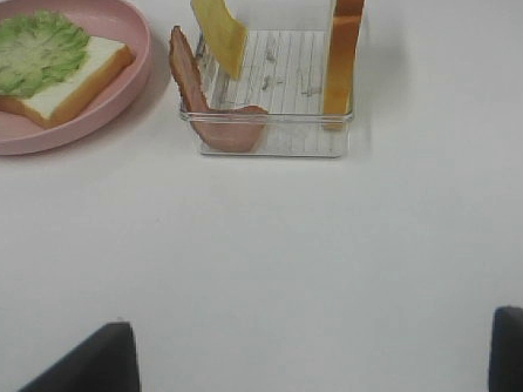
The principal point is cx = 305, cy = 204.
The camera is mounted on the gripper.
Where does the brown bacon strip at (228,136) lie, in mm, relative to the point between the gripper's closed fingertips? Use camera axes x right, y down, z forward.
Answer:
(-60, -83, 340)
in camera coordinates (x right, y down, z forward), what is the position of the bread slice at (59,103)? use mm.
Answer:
(-199, -80, 480)
